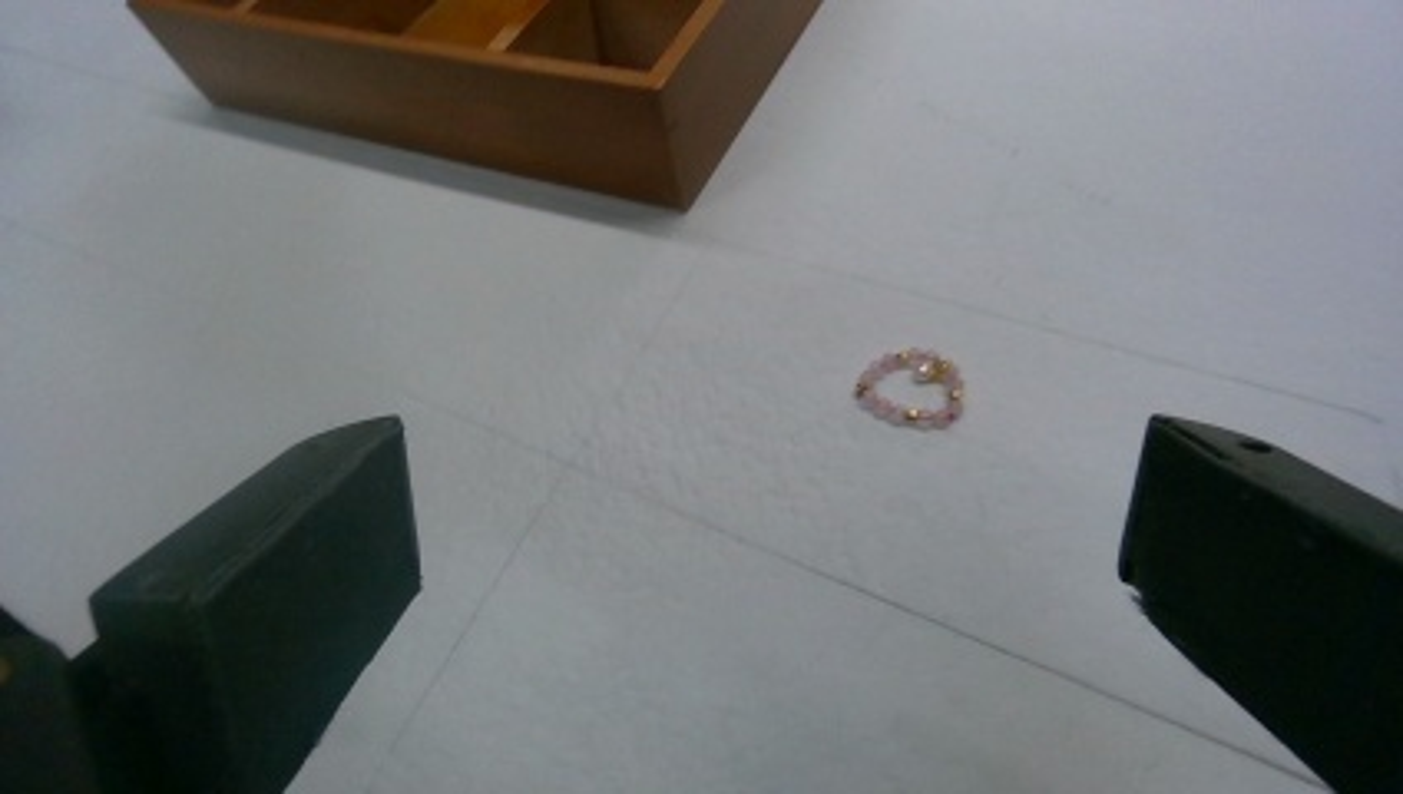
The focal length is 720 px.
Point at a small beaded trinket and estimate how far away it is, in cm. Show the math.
Pixel: (931, 372)
Opposite edges: (857, 378), (964, 396)
Size in the image = √((964 - 857)² + (396 - 378)²) = 109 px
Real size ≈ 3.0 cm
Depth = focal length × real size / size in the image = 720 × 3.0 / 109 = 19.8 cm
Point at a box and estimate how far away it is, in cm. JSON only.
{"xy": [590, 94], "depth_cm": 22.4}
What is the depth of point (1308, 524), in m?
0.067
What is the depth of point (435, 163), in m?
0.290
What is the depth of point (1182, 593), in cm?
8.3
